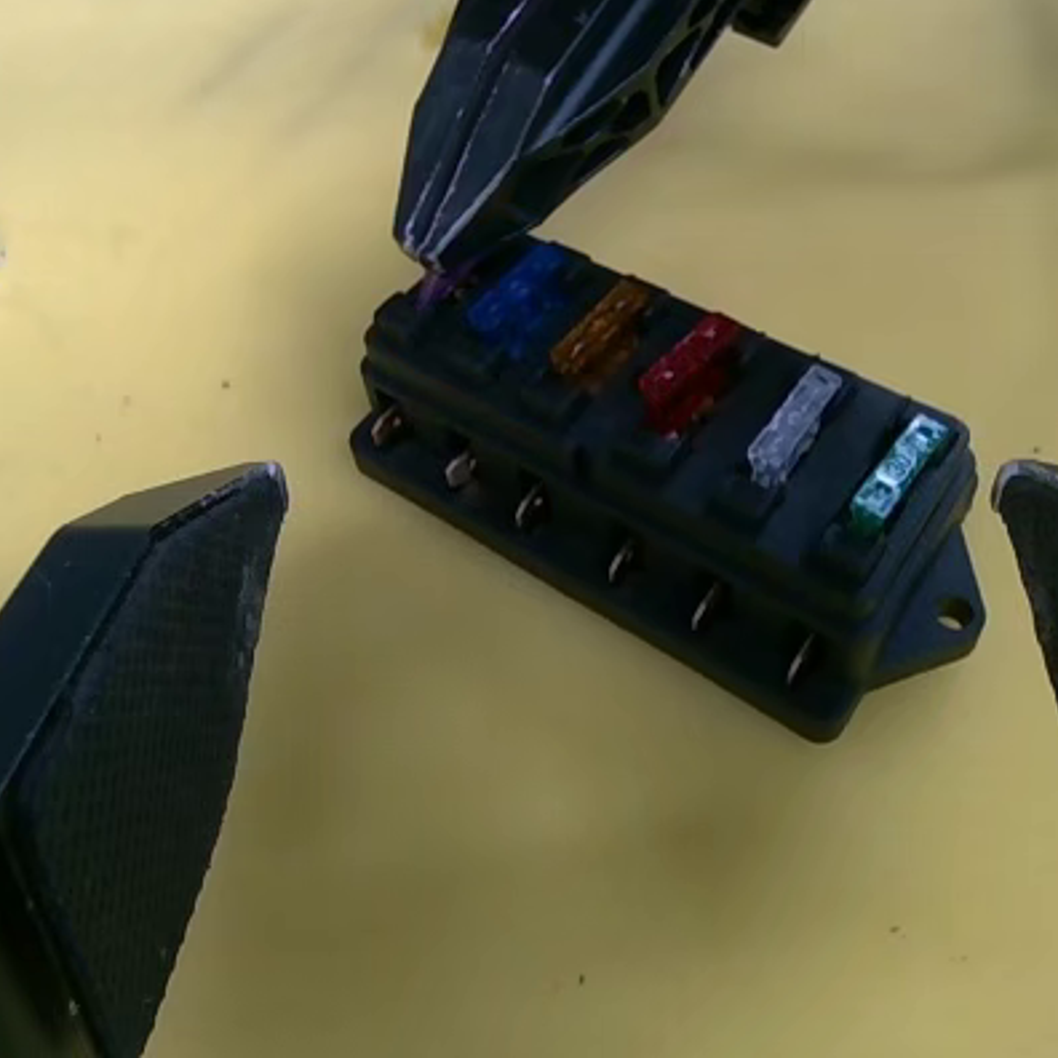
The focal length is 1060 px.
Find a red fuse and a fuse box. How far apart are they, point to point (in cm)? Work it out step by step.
Red fuse: pixel (687, 378), depth ≈ 15.3 cm
Fuse box: pixel (741, 498), depth ≈ 14.4 cm
Gap in the image plane ≈ 1.8 cm
Depth gap = 15.3 − 14.4 = 0.9 cm
Total distance = √(gap in the image plane² + depth gap²) = √(1.8² + 0.9²) = 2.0 cm
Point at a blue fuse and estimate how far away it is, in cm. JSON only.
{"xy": [508, 316], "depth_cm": 16.4}
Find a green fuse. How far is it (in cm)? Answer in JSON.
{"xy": [925, 436], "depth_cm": 14.6}
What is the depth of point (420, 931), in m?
0.134
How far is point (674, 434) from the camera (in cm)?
15.2
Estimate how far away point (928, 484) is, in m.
0.144
